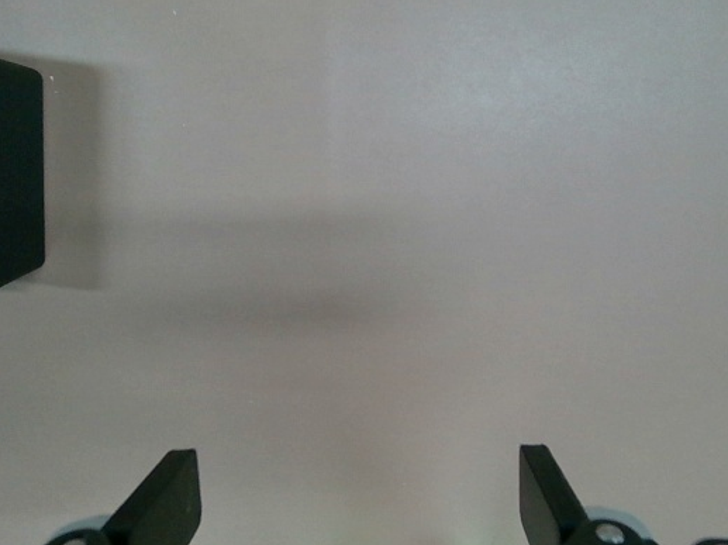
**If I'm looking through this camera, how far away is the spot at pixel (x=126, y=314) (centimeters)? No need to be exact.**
I'd say 66 cm.

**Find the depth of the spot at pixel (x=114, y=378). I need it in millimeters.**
The spot at pixel (x=114, y=378) sits about 687 mm away.

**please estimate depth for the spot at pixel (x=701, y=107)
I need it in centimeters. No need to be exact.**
It's roughly 54 cm from the lens.

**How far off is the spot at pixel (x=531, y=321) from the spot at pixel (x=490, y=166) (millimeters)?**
Around 183 mm.

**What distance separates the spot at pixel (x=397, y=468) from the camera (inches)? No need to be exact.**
Looks like 27 in.

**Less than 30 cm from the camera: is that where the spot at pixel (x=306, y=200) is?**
no

